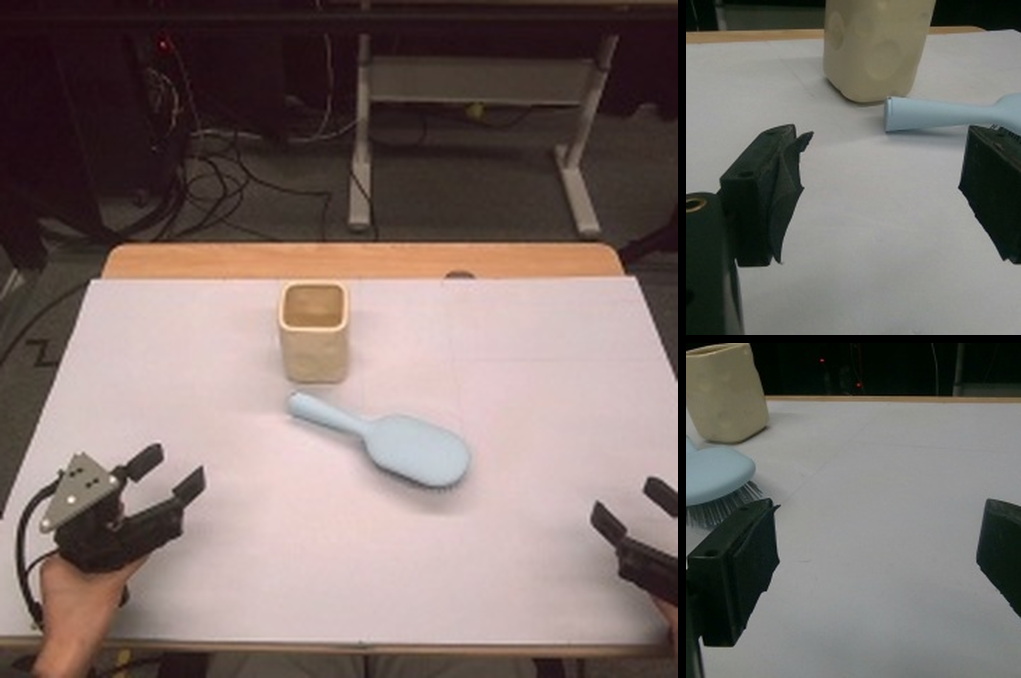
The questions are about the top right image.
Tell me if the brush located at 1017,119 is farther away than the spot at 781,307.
yes

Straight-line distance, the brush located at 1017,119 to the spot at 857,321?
21.3 cm

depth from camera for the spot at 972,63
44.1 cm

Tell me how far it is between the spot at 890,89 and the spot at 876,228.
16.1 cm

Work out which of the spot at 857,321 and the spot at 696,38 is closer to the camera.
the spot at 857,321

